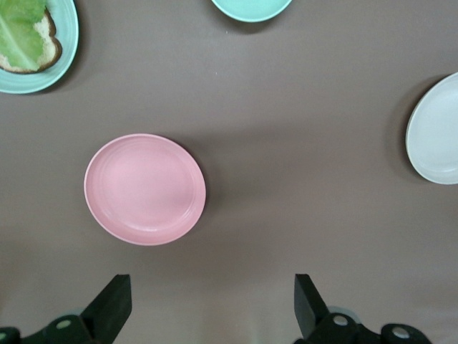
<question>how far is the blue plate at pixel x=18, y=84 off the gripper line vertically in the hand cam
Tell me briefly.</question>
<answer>Just 17.4 cm up.</answer>
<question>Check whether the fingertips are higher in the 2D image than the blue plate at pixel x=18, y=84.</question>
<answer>No.</answer>
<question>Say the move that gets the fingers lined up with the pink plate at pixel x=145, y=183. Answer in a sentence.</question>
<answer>Go 13.8 cm left and 2.1 cm up.</answer>
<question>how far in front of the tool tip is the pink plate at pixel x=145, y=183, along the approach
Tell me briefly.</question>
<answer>About 31.8 cm, forward only.</answer>
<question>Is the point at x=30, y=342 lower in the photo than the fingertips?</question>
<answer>Yes.</answer>
